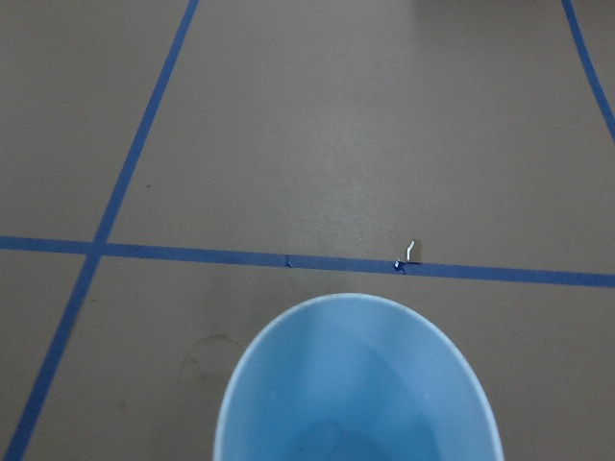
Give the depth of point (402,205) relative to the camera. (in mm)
333 mm
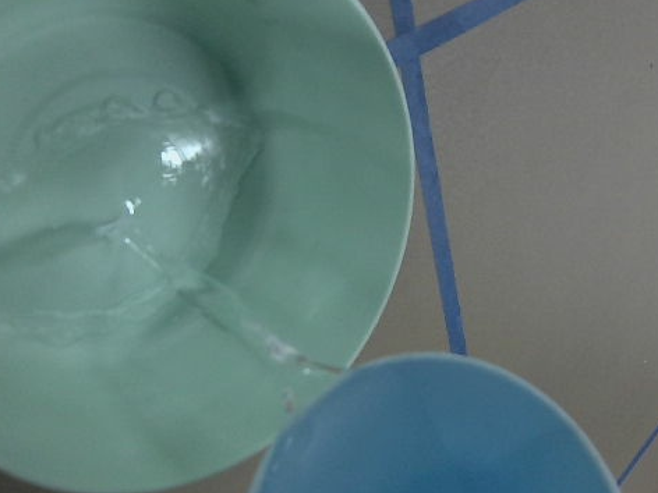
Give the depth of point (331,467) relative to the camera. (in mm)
166 mm
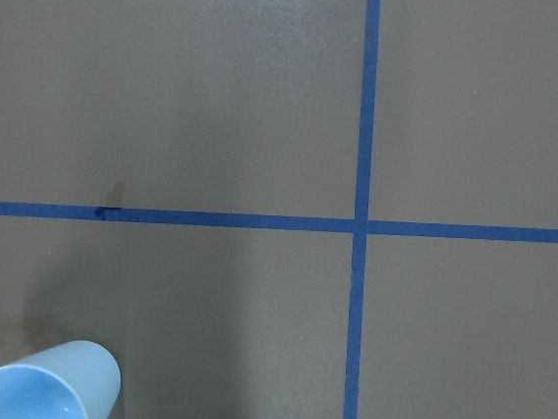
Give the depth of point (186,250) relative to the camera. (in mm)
332 mm
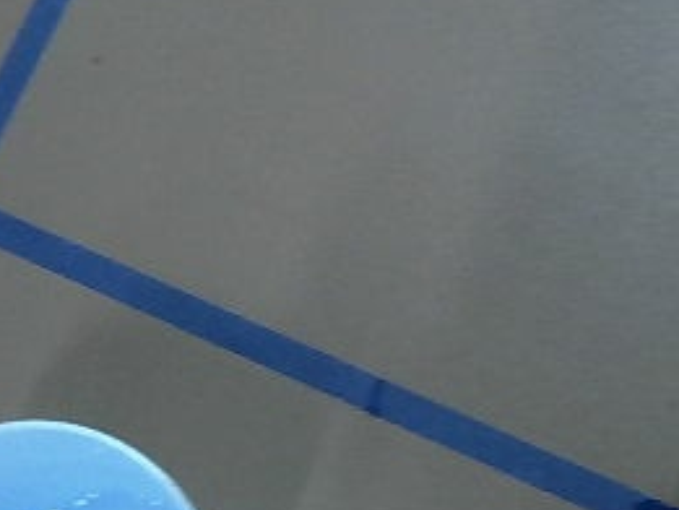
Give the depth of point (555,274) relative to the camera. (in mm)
323 mm
